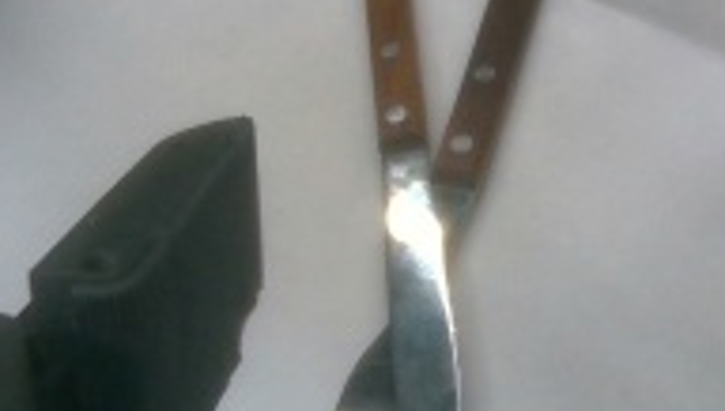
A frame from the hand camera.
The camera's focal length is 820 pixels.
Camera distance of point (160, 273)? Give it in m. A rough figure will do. 0.07 m
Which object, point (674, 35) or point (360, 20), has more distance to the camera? point (360, 20)
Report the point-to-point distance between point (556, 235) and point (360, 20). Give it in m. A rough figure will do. 0.11 m
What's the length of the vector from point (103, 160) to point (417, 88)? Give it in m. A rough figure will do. 0.10 m
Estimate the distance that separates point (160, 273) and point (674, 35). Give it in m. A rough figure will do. 0.21 m
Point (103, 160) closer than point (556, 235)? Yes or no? no
